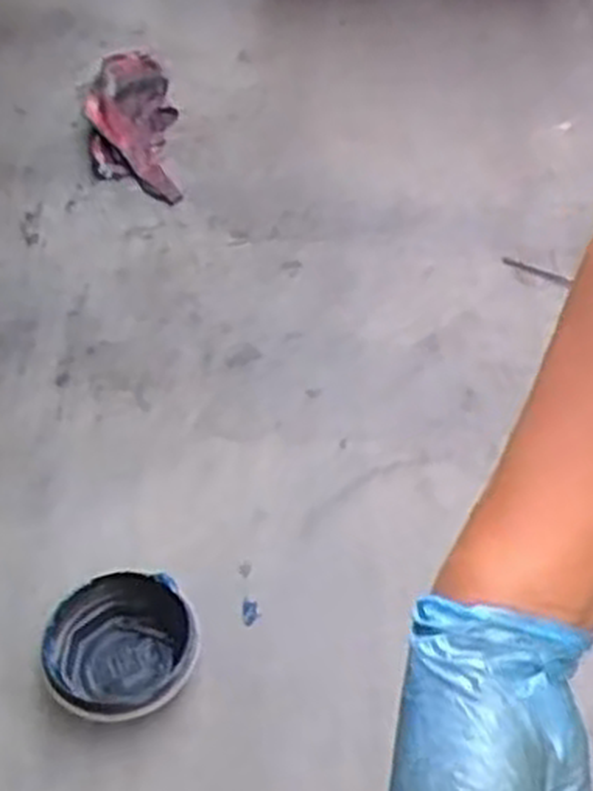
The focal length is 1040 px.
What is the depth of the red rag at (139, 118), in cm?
174.5
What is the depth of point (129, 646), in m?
1.112
